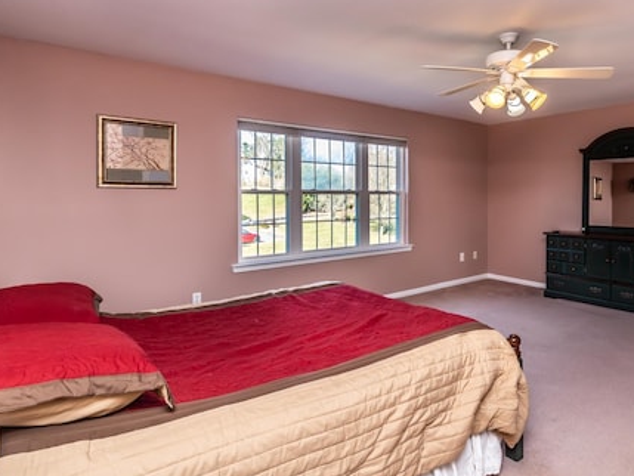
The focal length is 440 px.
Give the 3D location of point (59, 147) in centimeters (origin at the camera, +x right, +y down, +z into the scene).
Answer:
(-179, -66, 335)

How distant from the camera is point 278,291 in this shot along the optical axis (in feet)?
9.87

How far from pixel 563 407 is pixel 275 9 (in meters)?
2.88

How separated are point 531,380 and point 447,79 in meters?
2.55

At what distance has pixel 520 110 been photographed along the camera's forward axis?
2860 millimetres

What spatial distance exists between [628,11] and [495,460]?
251cm

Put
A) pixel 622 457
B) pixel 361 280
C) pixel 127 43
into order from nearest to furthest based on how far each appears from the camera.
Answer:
pixel 622 457 < pixel 127 43 < pixel 361 280

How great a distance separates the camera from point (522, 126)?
5658 millimetres

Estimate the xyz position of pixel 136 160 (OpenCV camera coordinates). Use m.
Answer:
(-1.39, -0.62, 3.63)

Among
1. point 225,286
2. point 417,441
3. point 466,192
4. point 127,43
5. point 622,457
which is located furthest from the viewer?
point 466,192

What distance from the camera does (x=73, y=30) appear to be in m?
2.96

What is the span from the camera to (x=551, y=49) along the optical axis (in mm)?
2102

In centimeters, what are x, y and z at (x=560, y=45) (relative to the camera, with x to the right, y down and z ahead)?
(168, -133, 280)

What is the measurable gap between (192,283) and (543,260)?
14.1 ft

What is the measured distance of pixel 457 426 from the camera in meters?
1.79

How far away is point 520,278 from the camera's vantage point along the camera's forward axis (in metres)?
5.81

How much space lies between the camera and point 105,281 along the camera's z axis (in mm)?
3600

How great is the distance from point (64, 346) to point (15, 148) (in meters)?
2.44

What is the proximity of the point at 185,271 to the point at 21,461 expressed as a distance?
9.15 feet

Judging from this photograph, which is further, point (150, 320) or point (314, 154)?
point (314, 154)

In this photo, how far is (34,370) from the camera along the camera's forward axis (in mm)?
1257

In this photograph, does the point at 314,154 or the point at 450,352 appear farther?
the point at 314,154

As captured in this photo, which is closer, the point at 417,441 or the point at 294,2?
the point at 417,441
